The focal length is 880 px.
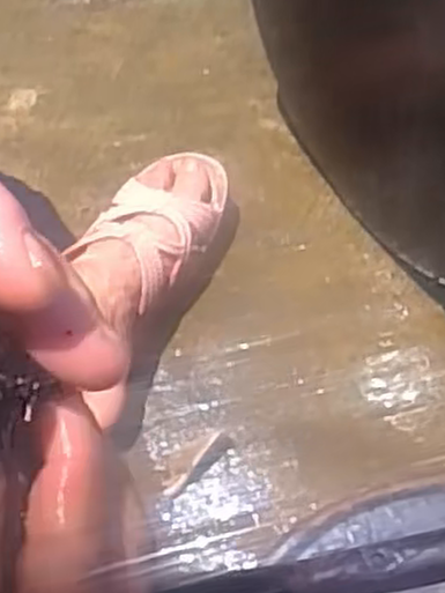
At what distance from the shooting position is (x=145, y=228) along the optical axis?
600mm

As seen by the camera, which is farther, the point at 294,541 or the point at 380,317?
the point at 380,317

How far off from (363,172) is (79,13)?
0.320m

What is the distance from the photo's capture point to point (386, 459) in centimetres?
59.3

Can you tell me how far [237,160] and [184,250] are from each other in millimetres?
127

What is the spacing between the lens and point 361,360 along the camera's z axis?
62.4 cm

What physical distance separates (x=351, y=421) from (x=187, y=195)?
19.3 centimetres

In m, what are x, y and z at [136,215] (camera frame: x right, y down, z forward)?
(-0.060, -0.057, 0.608)

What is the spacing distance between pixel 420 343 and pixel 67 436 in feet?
1.513

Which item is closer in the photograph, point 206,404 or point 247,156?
point 206,404

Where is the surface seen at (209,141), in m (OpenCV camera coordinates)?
(-0.010, -0.127, 0.708)

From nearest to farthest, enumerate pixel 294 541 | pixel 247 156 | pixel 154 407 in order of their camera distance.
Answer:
pixel 294 541
pixel 154 407
pixel 247 156

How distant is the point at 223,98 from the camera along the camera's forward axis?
72.7cm

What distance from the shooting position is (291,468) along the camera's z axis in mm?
596

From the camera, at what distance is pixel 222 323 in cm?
64.1

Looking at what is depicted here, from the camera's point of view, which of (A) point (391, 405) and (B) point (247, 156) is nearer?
(A) point (391, 405)

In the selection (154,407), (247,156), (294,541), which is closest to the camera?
(294,541)

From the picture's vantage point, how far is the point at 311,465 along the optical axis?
23.44 inches

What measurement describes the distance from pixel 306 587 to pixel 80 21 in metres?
0.505

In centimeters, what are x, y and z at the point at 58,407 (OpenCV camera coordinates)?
(-3.7, 2.5, 20.0)

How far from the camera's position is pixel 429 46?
472mm

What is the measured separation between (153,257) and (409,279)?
0.633 ft

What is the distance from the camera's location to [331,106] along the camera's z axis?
2.002 feet
